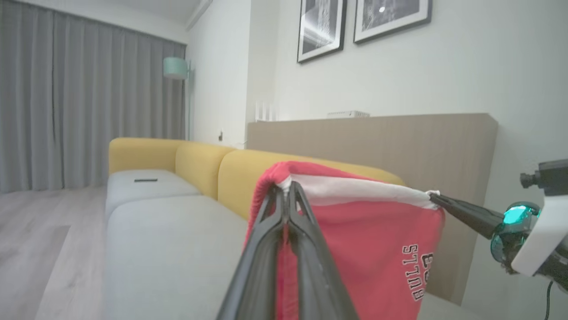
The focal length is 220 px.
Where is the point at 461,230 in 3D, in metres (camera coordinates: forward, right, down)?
(0.702, 0.593, 0.203)

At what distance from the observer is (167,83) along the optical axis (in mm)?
3193

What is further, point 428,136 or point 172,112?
point 172,112

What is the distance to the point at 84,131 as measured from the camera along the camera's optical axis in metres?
2.662

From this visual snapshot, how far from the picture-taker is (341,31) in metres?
1.347

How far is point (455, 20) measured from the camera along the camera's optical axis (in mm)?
911

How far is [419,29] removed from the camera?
3.374ft

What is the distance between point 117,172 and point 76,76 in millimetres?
1601

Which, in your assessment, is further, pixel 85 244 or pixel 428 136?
pixel 85 244

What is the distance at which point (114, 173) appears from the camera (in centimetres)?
203.3

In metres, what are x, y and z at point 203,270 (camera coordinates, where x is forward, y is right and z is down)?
(0.618, -0.233, 0.290)

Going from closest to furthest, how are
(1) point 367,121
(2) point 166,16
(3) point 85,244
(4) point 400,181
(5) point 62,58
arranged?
1. (4) point 400,181
2. (1) point 367,121
3. (3) point 85,244
4. (5) point 62,58
5. (2) point 166,16

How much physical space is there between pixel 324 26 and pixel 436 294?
1.601 metres

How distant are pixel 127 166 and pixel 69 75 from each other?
1.449m

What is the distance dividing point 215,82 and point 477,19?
218.8 cm

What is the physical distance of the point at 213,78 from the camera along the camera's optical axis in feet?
7.933

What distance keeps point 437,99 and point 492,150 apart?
326mm

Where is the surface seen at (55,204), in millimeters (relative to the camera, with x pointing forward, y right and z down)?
(2003, -2226, 342)

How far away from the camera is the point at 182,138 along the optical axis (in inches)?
134.21

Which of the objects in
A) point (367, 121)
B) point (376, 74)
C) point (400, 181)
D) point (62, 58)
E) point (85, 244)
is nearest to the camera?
point (400, 181)

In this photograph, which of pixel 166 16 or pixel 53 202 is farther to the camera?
pixel 166 16

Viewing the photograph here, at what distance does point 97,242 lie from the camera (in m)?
1.412

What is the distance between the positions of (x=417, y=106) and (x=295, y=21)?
4.082ft
